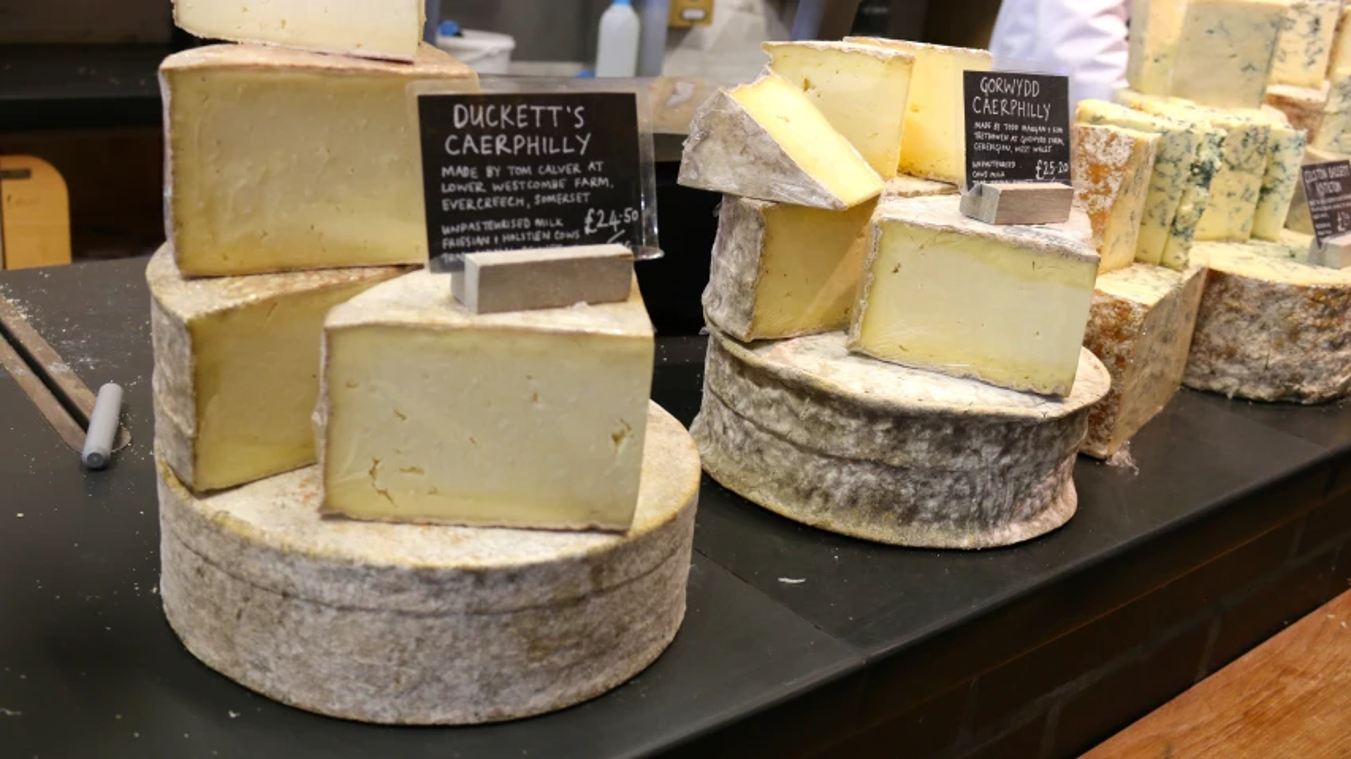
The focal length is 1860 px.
(1) Check the length of the rectangular cheese block at column 483, row 409. In inches, please. Digits only.
Solution: 7.1
(2) longest dimension the white rind cheese at column 425, row 598
In inches, please. Digits only.
Solution: 11.4
(3) Distance of the rectangular cheese block at column 483, row 409 from the lens? In inches, please. Digits only.
Solution: 40.5
